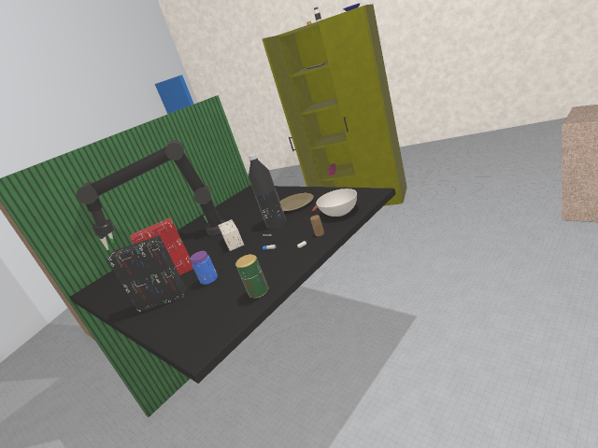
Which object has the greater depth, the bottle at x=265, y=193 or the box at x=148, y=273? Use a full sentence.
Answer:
Measured from the camera, the farther of the bottle at x=265, y=193 and the box at x=148, y=273 is the bottle.
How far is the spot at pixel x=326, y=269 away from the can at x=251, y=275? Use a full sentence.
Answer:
In the real scene, the spot at pixel x=326, y=269 and the can at x=251, y=275 are separated by 151 cm, point to point.
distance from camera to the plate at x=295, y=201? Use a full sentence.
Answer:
Seen from the camera, the plate at x=295, y=201 lies at a depth of 178 cm.
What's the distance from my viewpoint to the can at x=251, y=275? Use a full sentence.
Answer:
The camera is separated from the can at x=251, y=275 by 113 cm.
